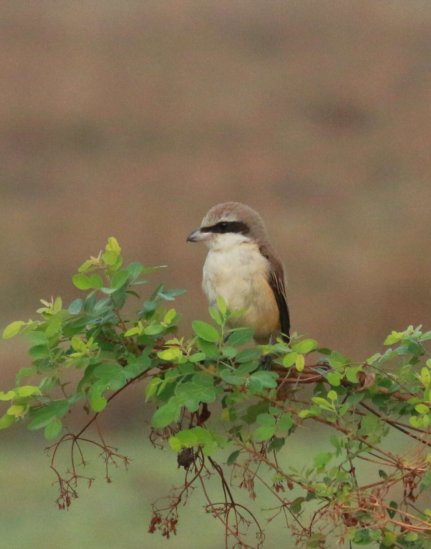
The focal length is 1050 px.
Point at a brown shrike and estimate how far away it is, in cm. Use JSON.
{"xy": [244, 270], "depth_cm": 68.0}
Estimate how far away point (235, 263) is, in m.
0.677
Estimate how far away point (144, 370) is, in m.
0.504
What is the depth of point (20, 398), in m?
0.507
